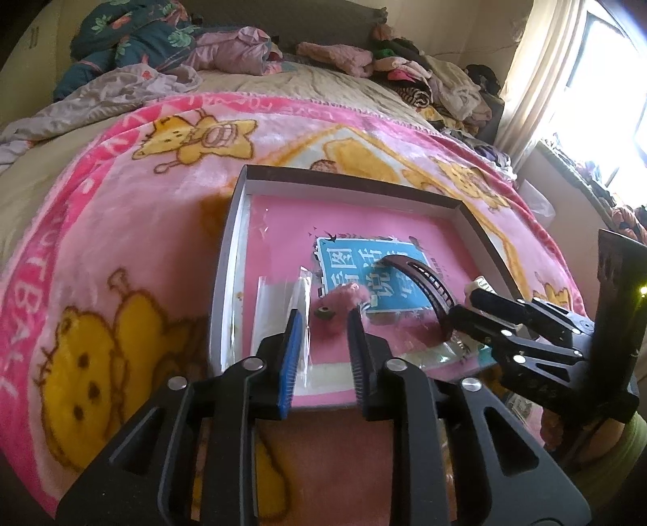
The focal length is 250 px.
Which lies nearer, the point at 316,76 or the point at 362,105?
the point at 362,105

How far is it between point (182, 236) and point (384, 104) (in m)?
0.939

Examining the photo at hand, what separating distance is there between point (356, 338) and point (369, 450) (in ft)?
0.359

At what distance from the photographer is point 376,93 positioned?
0.977 meters

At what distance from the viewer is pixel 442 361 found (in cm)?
18.8

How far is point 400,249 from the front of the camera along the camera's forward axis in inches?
10.37

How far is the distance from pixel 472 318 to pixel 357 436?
11.5 cm

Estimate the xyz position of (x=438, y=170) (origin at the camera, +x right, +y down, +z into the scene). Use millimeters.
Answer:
(248, -187, 469)

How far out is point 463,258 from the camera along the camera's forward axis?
29.1 centimetres

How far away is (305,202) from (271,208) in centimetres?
4.1

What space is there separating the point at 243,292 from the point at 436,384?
15.8cm

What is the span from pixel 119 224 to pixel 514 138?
2028 mm

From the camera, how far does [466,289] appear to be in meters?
0.220

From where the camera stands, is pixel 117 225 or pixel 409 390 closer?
pixel 409 390

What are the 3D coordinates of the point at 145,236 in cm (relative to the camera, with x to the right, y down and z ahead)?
(-17.0, -2.1, 19.4)

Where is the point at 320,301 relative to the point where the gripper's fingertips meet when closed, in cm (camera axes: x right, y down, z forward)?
(-0.2, -0.3, 5.5)

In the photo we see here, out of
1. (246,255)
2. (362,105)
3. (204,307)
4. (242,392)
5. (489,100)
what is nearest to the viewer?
(242,392)

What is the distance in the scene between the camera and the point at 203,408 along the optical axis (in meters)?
0.063

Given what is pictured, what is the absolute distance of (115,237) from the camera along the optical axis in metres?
0.182

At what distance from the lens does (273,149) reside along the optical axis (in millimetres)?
344

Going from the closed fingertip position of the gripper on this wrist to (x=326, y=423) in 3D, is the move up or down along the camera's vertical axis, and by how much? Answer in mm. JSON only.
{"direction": "down", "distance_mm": 76}

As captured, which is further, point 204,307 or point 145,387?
point 204,307

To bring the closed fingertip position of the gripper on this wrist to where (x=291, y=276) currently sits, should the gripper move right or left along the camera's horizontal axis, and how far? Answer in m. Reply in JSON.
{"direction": "left", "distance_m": 0.027}

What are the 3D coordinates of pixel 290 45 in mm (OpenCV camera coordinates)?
(-223, -1481, 1256)

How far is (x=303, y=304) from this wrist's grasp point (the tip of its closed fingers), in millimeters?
45

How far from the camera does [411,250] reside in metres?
0.267

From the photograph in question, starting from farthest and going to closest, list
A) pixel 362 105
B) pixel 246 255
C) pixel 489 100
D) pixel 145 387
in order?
pixel 489 100
pixel 362 105
pixel 246 255
pixel 145 387
